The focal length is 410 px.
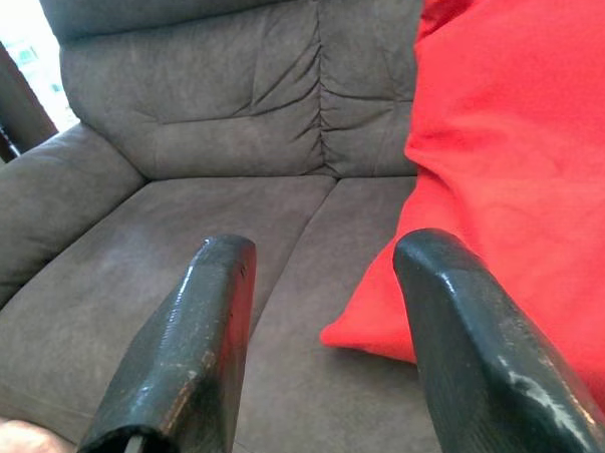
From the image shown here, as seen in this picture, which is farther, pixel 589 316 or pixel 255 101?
pixel 255 101

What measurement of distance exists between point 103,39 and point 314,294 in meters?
0.741

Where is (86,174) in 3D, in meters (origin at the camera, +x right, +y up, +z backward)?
(-0.461, 0.111, -0.860)

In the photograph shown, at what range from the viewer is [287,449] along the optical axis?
407 mm

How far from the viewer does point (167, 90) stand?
823 mm

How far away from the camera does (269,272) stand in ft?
1.889

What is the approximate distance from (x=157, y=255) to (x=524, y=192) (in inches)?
20.57

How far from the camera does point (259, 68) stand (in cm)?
74.4

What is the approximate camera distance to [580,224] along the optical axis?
1.112 feet

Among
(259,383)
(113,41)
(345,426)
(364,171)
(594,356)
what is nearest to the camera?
(594,356)

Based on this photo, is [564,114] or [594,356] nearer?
[594,356]

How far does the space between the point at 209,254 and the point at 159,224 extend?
2.256 feet

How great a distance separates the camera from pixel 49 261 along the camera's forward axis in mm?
755

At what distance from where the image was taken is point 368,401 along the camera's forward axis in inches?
15.68

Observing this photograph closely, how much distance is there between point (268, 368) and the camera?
46.3 cm

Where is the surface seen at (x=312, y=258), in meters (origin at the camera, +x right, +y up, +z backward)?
(0.014, -0.044, -0.572)

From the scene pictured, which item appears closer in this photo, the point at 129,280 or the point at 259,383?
the point at 259,383

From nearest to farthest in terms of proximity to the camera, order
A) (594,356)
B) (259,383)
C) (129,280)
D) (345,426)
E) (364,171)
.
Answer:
(594,356) → (345,426) → (259,383) → (129,280) → (364,171)

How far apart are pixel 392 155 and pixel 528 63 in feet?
0.804

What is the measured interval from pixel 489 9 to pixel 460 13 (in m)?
0.050

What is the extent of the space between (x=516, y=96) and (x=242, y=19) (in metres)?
0.493

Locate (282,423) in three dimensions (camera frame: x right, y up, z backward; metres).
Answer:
(-0.021, -0.205, -0.420)

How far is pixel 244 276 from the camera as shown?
0.084 metres
